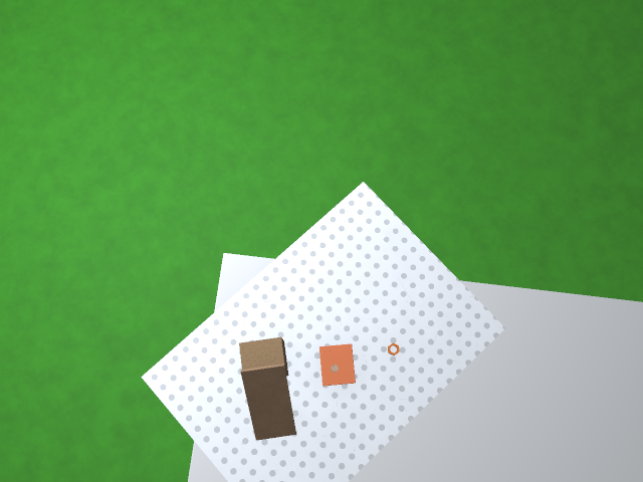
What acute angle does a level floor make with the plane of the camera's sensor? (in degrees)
13
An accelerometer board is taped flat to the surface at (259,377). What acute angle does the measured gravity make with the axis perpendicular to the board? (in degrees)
45
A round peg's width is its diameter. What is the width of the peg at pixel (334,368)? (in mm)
13
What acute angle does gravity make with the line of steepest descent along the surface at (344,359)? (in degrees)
90
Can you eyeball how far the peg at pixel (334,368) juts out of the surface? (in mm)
11
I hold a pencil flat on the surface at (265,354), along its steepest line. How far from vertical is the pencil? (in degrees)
90
